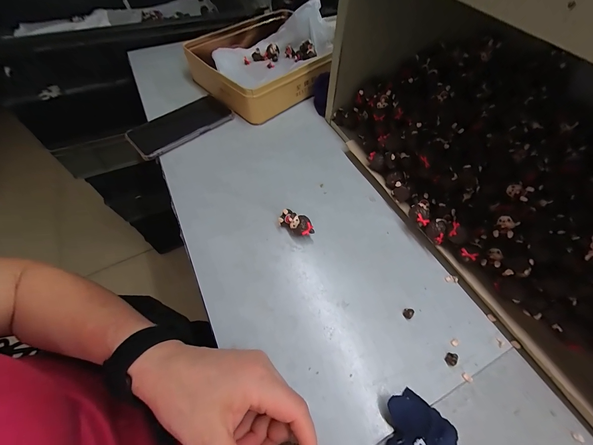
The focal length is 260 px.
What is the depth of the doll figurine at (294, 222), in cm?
32.1
